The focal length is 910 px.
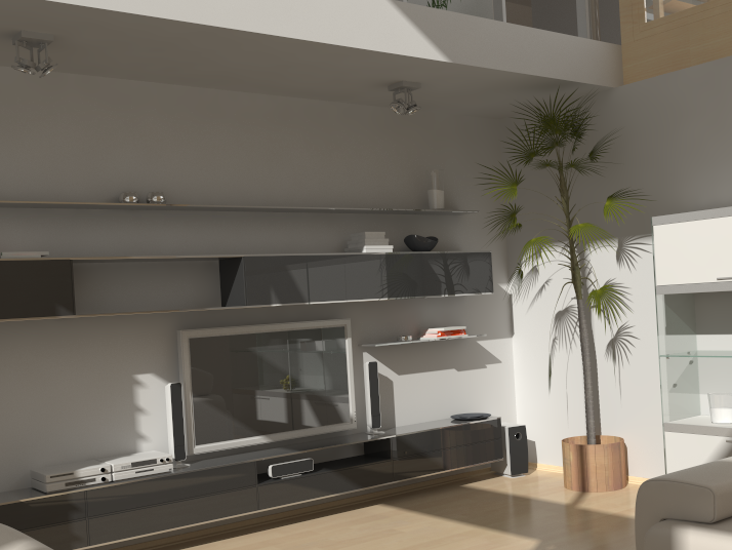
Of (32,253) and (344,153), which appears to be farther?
(344,153)

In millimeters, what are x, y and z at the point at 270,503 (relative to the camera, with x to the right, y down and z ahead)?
(-567, 1350, 5338)

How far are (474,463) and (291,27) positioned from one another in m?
3.27

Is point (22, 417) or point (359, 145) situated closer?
point (22, 417)

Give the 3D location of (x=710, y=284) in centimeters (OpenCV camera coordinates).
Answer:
(199, 6, 523)

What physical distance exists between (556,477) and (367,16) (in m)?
3.51

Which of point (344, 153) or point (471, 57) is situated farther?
point (344, 153)

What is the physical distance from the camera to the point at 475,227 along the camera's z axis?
6.89 metres

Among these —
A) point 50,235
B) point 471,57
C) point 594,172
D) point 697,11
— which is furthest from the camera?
point 594,172

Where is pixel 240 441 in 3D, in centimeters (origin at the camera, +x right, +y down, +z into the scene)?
(-76, 101, 548)

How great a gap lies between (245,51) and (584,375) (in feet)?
10.2

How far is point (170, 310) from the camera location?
504 centimetres

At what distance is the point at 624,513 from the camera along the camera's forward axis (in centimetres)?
533

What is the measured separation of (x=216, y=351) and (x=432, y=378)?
5.87ft

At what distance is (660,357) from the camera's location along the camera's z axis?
217 inches

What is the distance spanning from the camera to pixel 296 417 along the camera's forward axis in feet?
18.8

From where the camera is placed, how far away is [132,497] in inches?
191

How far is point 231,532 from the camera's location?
546cm

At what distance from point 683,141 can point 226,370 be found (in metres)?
3.22

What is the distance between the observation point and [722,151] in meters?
5.60

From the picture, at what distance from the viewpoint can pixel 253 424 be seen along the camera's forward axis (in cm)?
554

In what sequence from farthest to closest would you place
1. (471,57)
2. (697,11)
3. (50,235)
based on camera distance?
(697,11) > (471,57) > (50,235)

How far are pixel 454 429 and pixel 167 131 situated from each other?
108 inches
